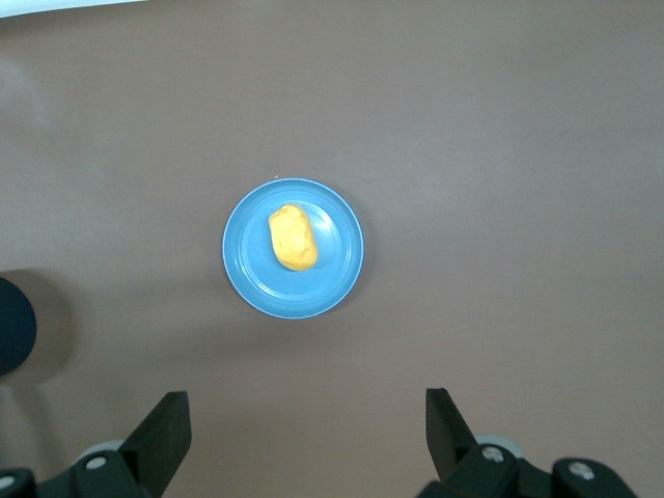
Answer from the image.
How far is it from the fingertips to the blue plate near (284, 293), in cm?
42.0 cm, roughly.

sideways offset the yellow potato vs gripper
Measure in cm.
Around 4.0 cm left.

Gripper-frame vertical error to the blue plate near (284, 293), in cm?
Go 4.9 cm down.

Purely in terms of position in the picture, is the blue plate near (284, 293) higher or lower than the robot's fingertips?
The blue plate near (284, 293) is higher in the picture.

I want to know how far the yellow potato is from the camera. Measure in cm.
I'd say 53.7 cm.

